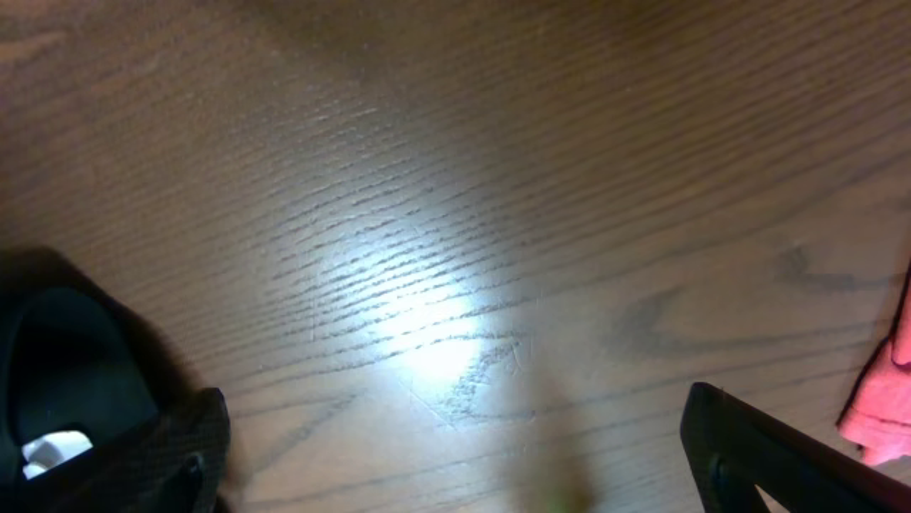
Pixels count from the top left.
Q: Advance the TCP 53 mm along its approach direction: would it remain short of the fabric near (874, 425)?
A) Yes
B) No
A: A)
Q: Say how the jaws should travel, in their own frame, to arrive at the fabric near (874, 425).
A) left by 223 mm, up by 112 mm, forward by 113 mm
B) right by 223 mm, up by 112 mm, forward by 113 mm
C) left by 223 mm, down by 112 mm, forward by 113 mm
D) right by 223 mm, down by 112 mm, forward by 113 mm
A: D)
